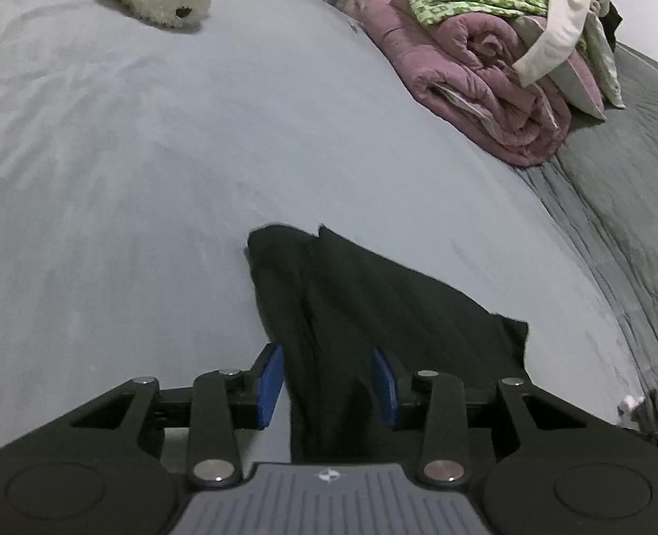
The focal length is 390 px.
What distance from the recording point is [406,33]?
35.91 inches

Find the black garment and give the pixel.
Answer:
[377,314]

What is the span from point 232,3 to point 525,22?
70.5cm

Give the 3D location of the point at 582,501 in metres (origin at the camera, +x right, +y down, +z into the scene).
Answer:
(0.040, 0.037, 0.043)

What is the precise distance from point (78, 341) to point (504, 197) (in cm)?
76.9

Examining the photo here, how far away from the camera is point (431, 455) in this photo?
0.063 m

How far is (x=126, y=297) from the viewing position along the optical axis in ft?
0.519

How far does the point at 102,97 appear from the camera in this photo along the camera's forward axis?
223mm

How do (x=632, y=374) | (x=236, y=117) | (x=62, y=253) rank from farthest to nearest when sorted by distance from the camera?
(x=632, y=374) → (x=236, y=117) → (x=62, y=253)

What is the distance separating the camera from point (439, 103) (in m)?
0.854

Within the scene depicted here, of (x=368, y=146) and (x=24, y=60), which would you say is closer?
(x=24, y=60)

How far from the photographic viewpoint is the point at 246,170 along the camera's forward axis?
0.893 feet

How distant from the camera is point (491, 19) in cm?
75.3

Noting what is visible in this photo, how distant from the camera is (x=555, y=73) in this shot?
0.827 metres

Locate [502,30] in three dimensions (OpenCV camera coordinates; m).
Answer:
(0.431, -0.583, 0.764)

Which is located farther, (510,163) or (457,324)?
(510,163)

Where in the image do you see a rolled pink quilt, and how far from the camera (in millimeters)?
(482, 72), 837 millimeters

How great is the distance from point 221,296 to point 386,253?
0.536 feet

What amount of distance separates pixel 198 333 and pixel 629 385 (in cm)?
74.6
